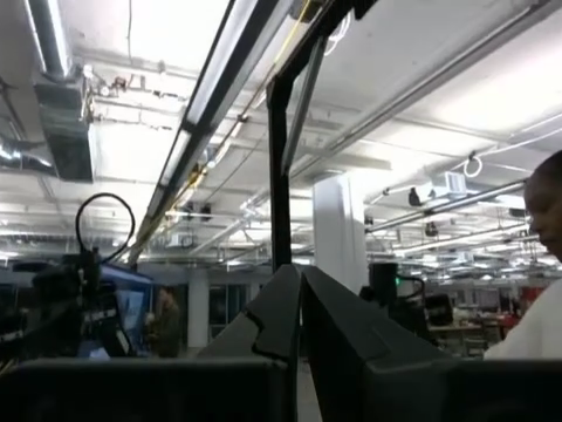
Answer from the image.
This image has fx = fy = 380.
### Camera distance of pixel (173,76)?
Along the camera's viewing axis, pixel (173,76) is 3.15 metres out.

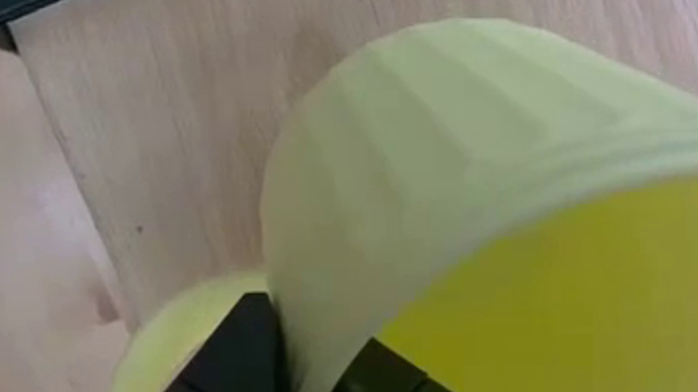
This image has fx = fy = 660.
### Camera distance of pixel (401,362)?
Along the camera's viewing axis, pixel (401,362) is 0.08 metres out.

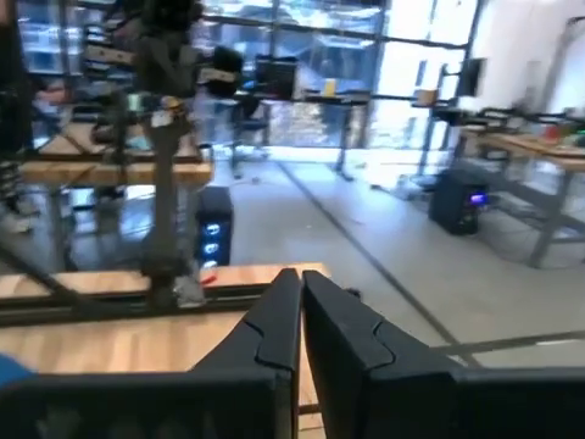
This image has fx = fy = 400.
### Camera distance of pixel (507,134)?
Along the camera's viewing axis, pixel (507,134) is 3.97 metres out.

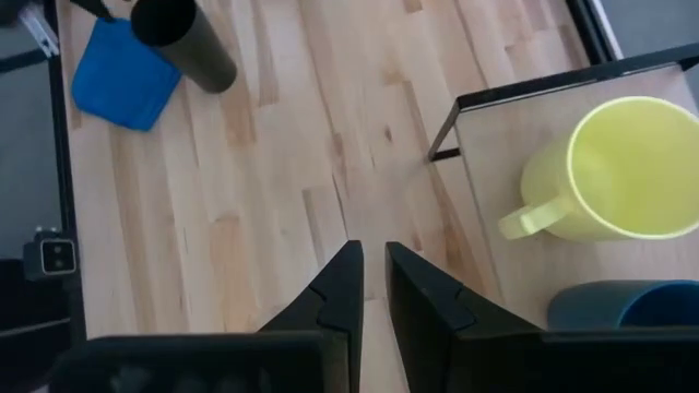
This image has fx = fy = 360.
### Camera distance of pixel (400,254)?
Along the camera's viewing axis, pixel (400,254) is 0.10 metres out.

